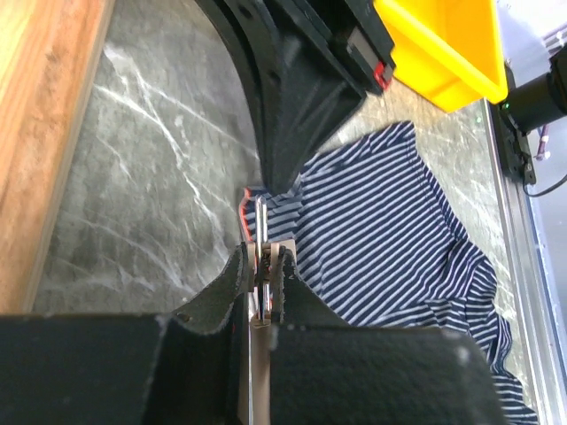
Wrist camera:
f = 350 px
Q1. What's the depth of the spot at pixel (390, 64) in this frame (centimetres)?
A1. 18.2 centimetres

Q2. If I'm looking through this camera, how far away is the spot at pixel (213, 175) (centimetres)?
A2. 23.2 centimetres

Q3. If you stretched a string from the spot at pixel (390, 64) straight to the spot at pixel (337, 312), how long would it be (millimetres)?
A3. 165 millimetres

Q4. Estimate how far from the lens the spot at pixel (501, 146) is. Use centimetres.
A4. 45.6 centimetres

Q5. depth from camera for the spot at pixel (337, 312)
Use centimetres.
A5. 24.9 centimetres

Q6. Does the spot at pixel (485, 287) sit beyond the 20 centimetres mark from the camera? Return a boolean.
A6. true

